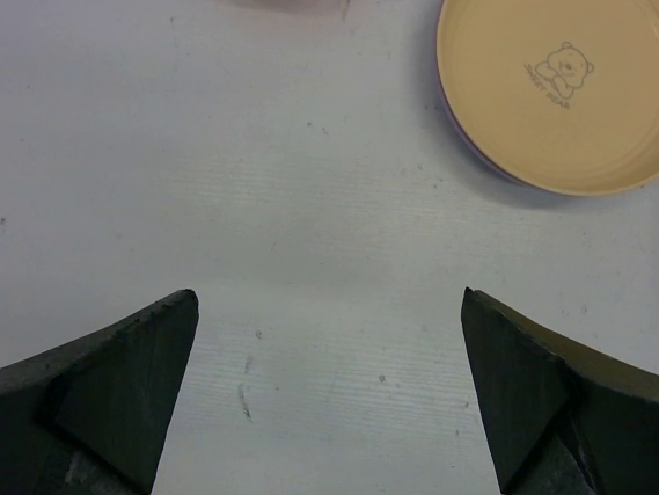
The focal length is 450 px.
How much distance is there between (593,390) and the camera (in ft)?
0.224

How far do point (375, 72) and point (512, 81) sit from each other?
0.329 feet

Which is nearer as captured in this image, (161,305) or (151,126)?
(161,305)

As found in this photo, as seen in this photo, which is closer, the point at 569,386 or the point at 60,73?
the point at 569,386

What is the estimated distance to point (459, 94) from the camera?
0.317 meters

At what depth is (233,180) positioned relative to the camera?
32.4cm

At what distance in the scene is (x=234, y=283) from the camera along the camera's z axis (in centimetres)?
32.1

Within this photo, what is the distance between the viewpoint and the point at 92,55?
0.326 metres

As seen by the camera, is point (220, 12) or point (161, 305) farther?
point (220, 12)

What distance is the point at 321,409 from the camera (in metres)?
0.317

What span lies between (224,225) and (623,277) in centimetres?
29.8

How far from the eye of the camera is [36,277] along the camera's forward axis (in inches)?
12.49

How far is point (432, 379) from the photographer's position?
32.0cm

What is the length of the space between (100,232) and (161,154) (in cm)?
6.9

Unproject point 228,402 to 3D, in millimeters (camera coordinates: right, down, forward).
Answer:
(-70, 108, 316)

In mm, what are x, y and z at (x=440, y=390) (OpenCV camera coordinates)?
(80, 102, 320)

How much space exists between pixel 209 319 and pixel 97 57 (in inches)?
7.98
